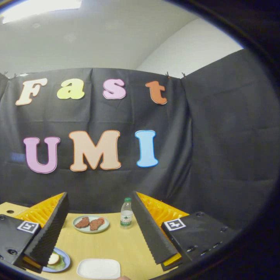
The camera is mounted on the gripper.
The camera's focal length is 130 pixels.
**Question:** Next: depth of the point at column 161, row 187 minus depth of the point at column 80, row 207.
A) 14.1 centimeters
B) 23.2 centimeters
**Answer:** B

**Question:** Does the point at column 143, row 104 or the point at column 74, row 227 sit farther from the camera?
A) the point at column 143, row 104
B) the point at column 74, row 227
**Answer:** A

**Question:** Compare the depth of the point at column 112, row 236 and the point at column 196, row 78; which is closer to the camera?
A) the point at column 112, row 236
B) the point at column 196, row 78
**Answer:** A

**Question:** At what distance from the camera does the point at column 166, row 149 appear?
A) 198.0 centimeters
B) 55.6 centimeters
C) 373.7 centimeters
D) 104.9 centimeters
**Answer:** D

